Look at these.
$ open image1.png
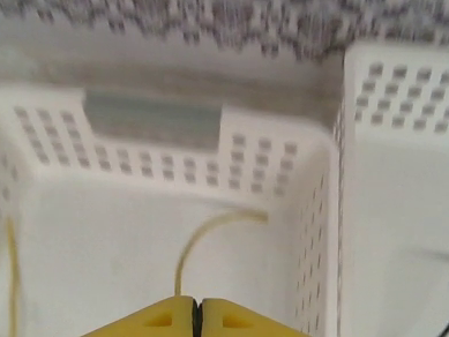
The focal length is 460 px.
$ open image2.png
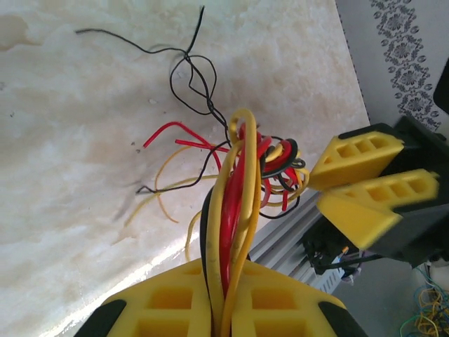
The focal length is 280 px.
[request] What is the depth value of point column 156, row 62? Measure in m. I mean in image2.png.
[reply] 0.295m
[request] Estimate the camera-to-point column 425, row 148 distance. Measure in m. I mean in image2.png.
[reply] 0.177m
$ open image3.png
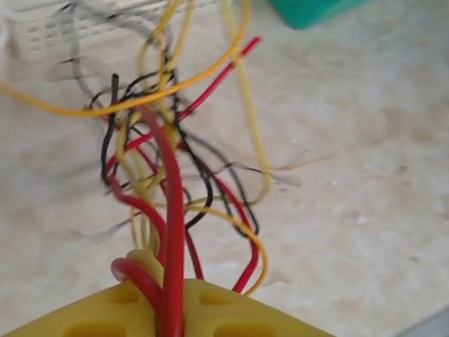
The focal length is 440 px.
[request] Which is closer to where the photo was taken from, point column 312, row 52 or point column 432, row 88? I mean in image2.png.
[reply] Point column 312, row 52
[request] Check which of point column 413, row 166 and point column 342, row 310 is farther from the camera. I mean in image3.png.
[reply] Point column 413, row 166
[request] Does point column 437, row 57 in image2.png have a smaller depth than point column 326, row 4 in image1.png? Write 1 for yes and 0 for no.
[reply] 0
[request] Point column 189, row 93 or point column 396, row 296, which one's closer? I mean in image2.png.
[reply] Point column 189, row 93
